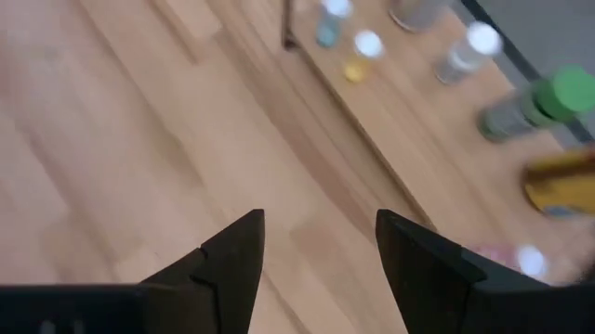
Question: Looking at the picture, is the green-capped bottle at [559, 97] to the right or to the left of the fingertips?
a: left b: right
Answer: b: right

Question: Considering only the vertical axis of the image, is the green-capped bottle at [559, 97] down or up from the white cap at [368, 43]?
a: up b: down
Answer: b: down

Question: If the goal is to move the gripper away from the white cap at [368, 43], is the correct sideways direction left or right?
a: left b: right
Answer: a: left

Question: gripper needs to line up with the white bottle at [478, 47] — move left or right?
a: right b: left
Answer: a: right

